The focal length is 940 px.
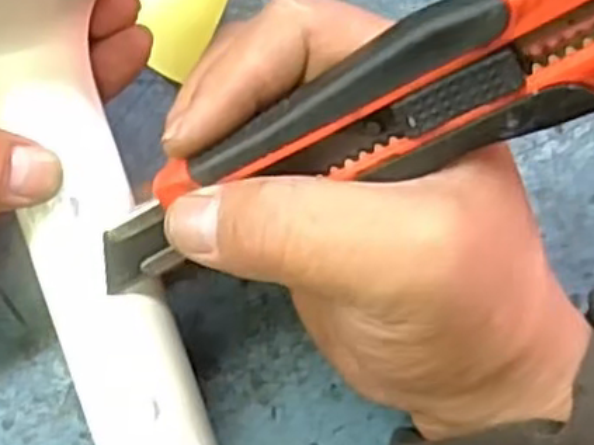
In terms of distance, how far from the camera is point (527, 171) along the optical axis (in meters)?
0.352

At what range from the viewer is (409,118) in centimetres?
23.0

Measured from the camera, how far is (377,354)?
23.8cm

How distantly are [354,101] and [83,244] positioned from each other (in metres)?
0.087

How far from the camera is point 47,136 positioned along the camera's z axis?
259mm

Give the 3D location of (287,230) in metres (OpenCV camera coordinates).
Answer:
(-0.003, 0.002, 0.223)

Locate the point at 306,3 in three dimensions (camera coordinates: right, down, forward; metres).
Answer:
(0.003, -0.056, 0.238)

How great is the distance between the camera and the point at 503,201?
246 millimetres

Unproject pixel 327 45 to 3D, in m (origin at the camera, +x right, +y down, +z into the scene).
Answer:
(0.008, -0.045, 0.237)

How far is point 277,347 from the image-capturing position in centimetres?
32.5

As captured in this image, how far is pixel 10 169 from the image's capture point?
0.795 ft

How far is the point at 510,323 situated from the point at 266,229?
0.066 m

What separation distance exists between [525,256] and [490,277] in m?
0.021

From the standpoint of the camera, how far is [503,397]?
257mm

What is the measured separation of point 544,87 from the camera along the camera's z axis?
22.6 centimetres
